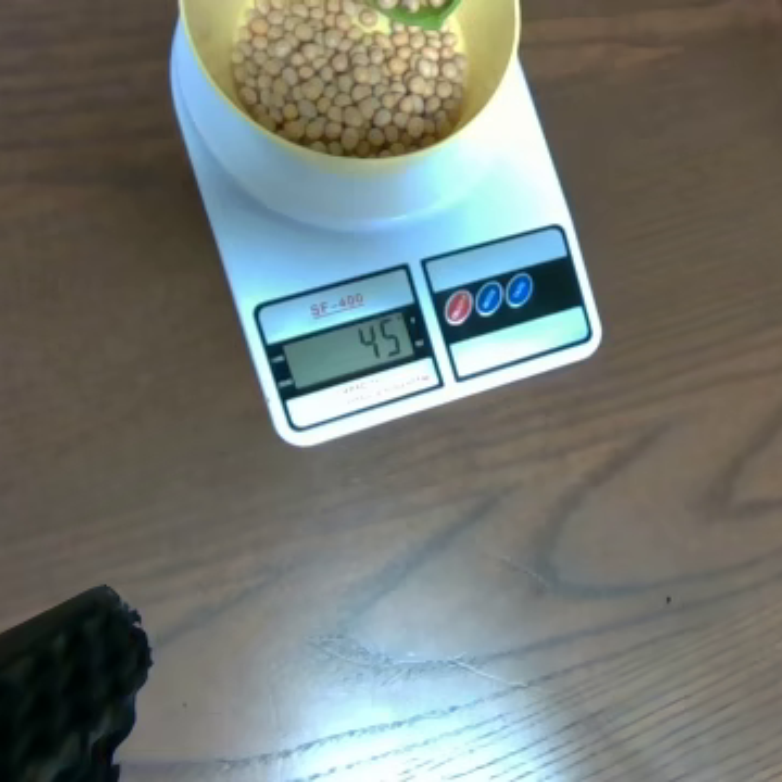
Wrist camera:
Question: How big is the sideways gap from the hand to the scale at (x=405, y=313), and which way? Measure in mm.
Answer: 33 millimeters to the left.

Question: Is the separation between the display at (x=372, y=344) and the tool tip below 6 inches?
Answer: Nope.

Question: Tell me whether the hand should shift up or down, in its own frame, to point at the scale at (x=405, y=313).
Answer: Down.

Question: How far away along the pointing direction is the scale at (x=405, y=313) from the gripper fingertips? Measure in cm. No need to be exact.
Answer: 22 centimeters.

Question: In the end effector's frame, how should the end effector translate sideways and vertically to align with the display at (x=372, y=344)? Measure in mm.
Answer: 47 millimeters to the left, 44 millimeters down.

